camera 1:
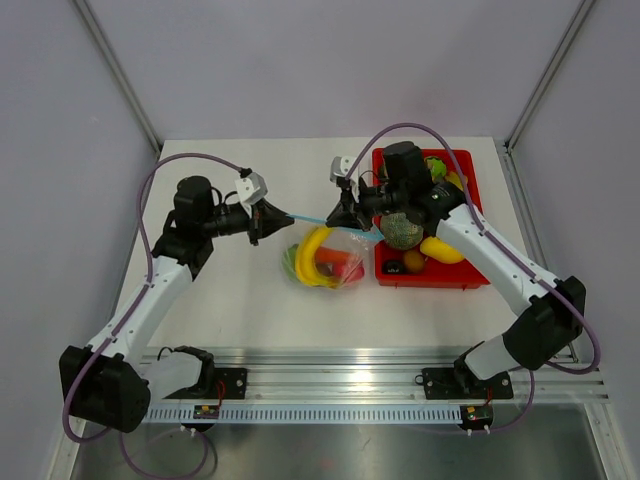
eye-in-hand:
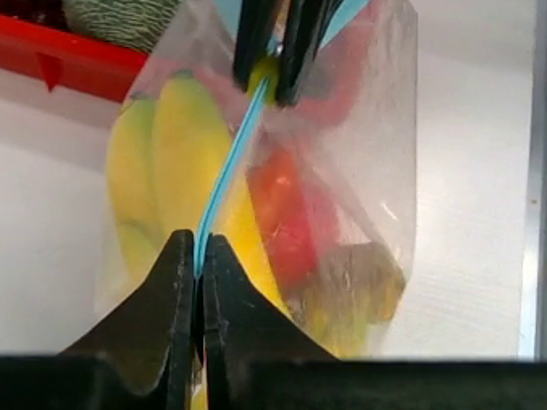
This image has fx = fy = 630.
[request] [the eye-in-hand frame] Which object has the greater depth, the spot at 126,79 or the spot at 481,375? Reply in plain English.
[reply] The spot at 126,79 is further.
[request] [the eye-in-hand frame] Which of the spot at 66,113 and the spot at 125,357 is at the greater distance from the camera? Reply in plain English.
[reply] The spot at 66,113 is the more distant one.
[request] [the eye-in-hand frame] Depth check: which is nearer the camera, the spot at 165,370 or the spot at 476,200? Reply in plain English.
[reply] I'd say the spot at 165,370.
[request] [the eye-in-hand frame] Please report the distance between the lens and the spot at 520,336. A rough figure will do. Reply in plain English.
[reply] I'd say 42 centimeters.
